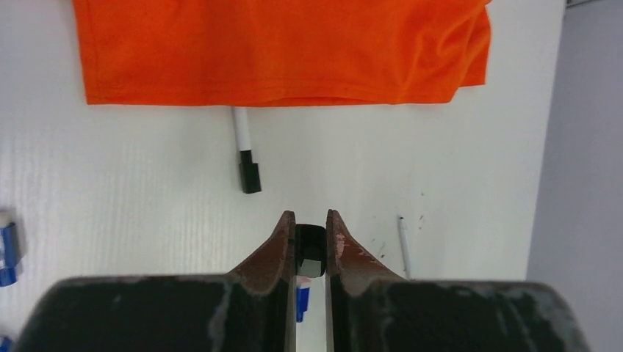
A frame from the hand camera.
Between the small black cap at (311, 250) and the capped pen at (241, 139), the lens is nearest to the small black cap.
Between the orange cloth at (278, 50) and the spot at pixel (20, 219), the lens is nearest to the spot at pixel (20, 219).
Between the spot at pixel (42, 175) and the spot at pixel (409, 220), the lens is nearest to the spot at pixel (42, 175).
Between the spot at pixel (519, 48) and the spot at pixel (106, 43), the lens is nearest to the spot at pixel (106, 43).
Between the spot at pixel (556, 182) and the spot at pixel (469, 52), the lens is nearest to the spot at pixel (469, 52).
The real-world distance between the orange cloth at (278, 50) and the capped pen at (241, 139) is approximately 7 cm.
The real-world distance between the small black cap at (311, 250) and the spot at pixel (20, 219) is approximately 18 cm.
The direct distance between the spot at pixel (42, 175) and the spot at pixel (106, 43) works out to 9 cm.
